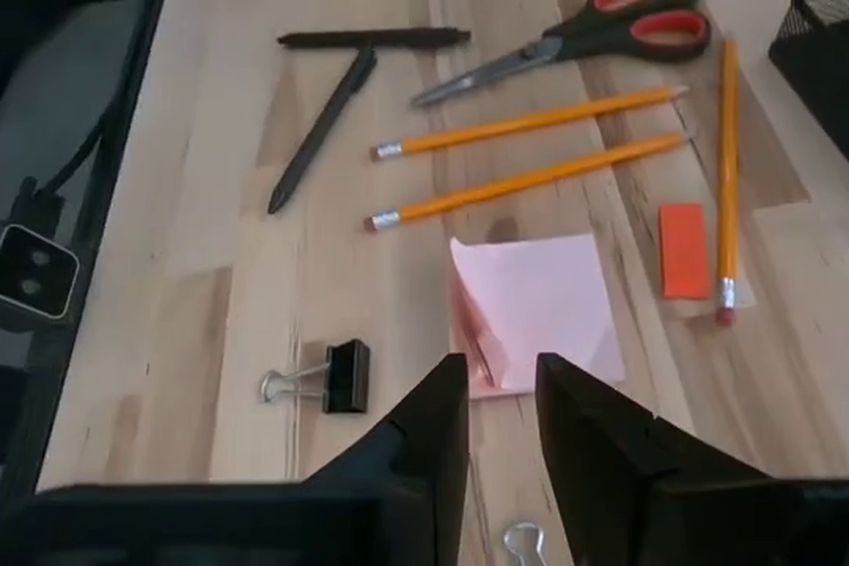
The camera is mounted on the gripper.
Input: Measuring distance in pixels from the image's bottom edge, which of the orange eraser or the black binder clip is farther?
[A] the black binder clip
[B] the orange eraser
Output: B
Input: If this photo were flipped upside down, would the orange eraser appear below the black binder clip?
[A] yes
[B] no
Output: A
Input: Poking the orange eraser so it moves away from the image's vertical centre line: right or left side?
[A] right
[B] left
Output: B
Input: To bring the black binder clip toward the orange eraser, should the gripper drag it rightward in the image?
[A] yes
[B] no
Output: A
Input: Relative to the black binder clip, is a leftward gripper move in the camera view a move away from or toward it?
[A] toward
[B] away from
Output: A
